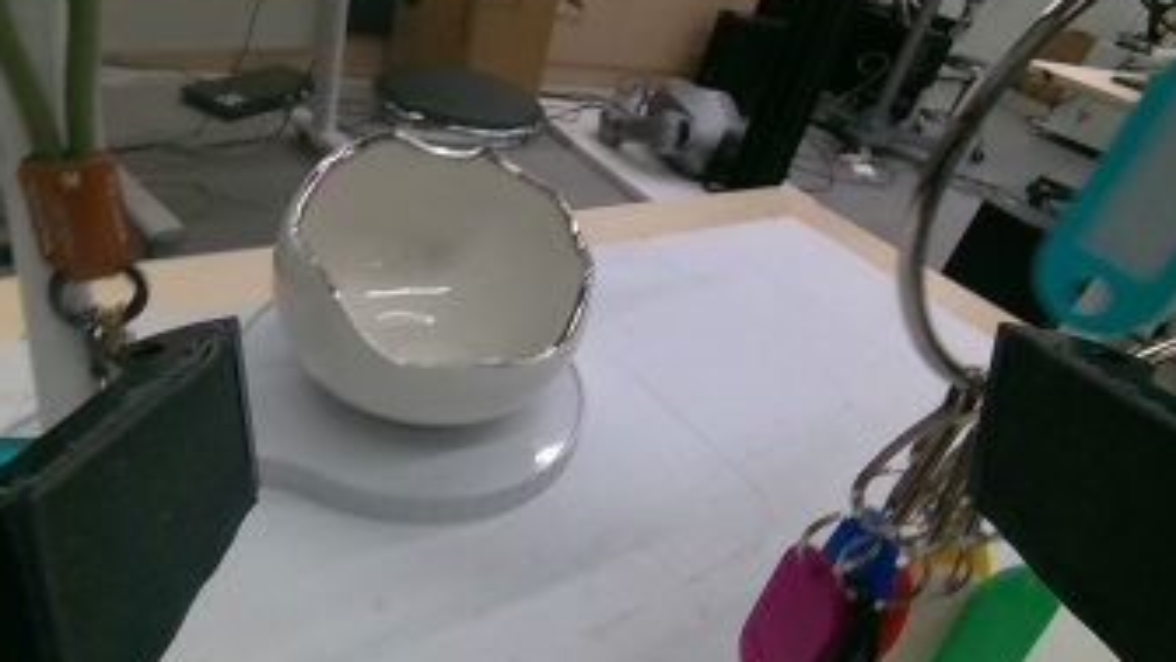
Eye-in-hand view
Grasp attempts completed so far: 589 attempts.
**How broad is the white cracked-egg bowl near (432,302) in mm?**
128 mm

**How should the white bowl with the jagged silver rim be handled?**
Gently, with a light, steady grip.

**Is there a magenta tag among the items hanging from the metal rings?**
Yes, there is.

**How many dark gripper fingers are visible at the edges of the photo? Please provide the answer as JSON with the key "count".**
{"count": 2}

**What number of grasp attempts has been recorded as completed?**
589 attempts

